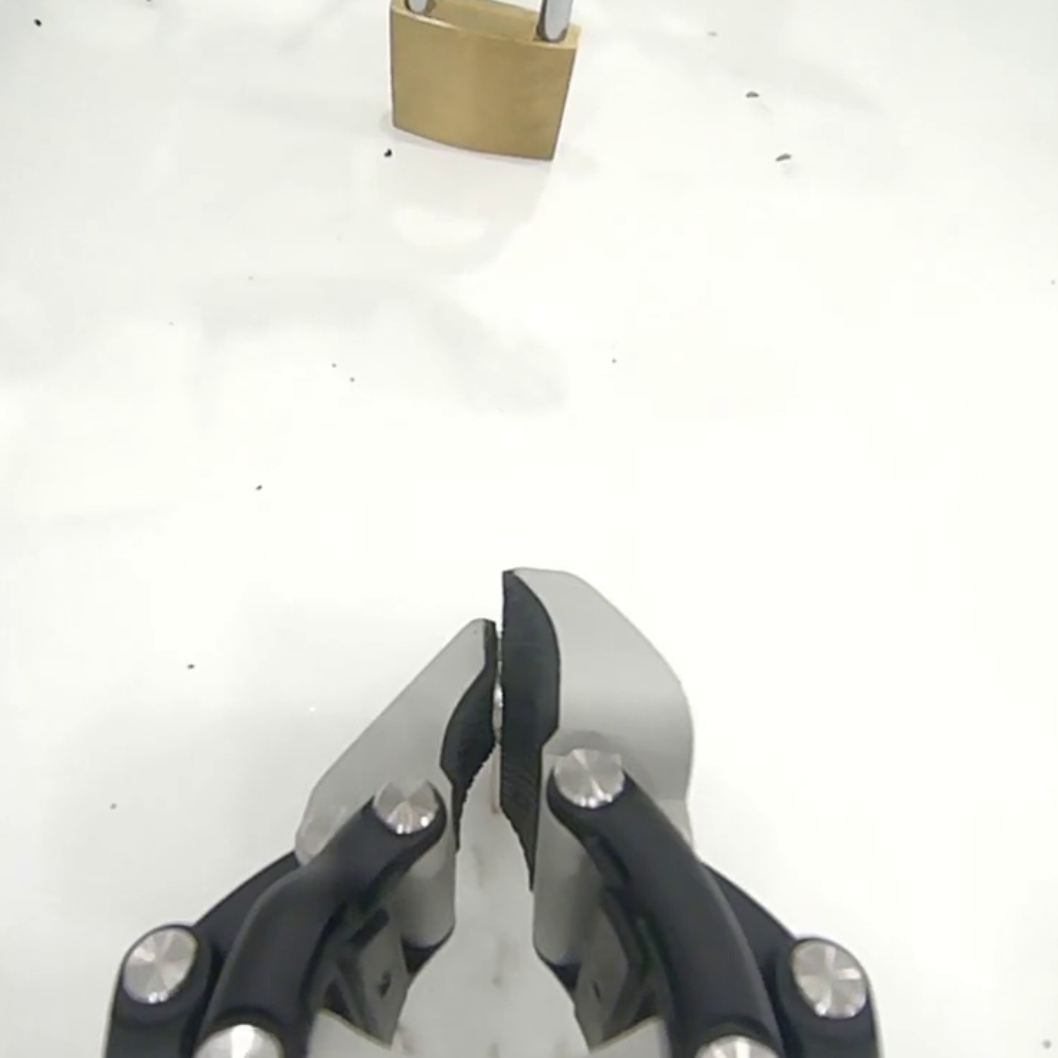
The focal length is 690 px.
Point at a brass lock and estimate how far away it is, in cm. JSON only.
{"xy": [483, 79], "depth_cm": 16.7}
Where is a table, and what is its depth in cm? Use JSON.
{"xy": [969, 467], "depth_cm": 17.0}
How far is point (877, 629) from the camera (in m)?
0.157
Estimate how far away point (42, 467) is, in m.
0.153
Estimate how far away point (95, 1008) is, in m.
0.127
